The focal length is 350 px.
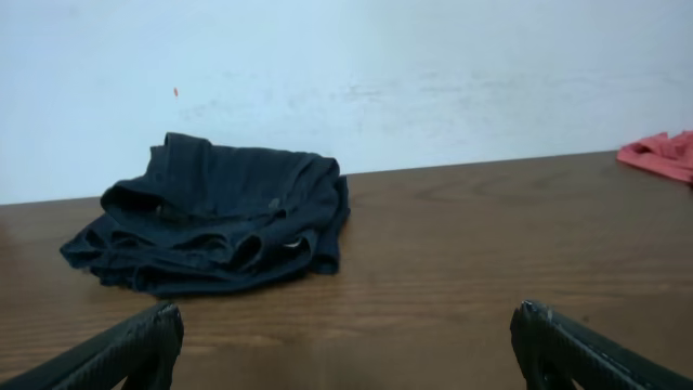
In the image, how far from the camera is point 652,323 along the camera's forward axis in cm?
32.5

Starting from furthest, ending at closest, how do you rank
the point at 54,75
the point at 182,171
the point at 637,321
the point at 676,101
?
the point at 676,101, the point at 54,75, the point at 182,171, the point at 637,321

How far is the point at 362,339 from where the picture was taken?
1.070 feet

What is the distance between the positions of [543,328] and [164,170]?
46.8 centimetres

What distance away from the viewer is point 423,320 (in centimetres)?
34.3

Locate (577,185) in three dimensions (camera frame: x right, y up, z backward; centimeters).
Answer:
(36.8, 1.5, -56.2)

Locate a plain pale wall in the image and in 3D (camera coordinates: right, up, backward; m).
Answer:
[455,65], at (0.172, 0.210, -0.568)

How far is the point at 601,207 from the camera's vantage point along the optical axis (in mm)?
505

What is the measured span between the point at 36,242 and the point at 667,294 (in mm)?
786

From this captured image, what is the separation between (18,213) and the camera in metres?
0.569

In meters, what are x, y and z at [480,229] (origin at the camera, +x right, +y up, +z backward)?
(0.176, -0.046, -0.471)

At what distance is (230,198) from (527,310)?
42.3 centimetres

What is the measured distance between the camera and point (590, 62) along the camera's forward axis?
590mm

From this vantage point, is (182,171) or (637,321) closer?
(637,321)

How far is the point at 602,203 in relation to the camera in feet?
1.684

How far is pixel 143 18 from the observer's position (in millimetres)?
493

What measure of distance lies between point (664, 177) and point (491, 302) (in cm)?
45.4

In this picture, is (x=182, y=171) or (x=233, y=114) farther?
(x=233, y=114)
